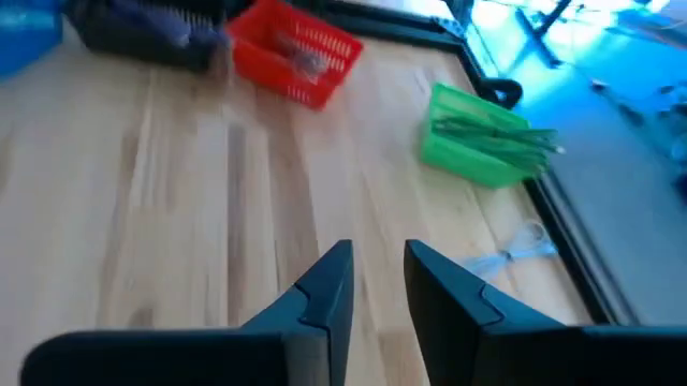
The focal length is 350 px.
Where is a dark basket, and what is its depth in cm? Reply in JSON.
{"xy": [111, 35], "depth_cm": 38.3}
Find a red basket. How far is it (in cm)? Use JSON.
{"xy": [273, 20], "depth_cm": 49.2}
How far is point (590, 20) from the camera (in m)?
3.32
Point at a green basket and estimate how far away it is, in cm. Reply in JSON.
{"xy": [444, 154], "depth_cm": 45.0}
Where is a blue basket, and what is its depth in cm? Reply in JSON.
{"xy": [29, 16], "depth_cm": 34.5}
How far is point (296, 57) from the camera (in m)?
0.42
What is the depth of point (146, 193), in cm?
33.4
